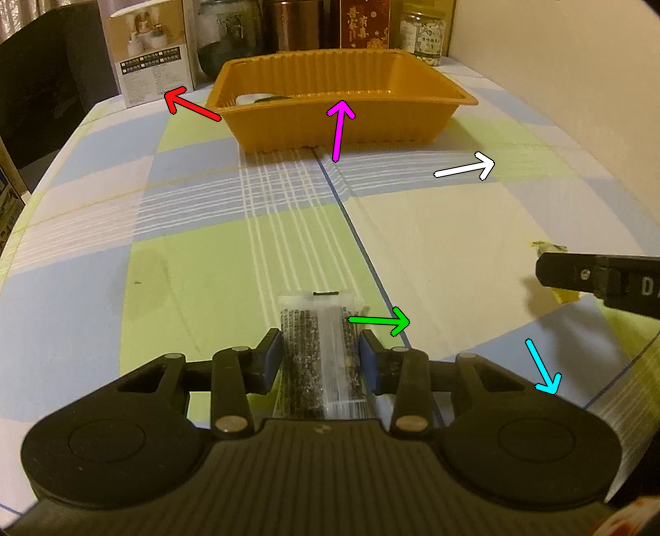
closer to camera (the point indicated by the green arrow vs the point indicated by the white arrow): the point indicated by the green arrow
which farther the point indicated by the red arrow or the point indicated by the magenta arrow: the point indicated by the red arrow
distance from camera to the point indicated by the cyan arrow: 14.1 cm
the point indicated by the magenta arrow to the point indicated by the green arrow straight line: 19.6 cm
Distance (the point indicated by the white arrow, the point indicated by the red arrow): 51.1 cm
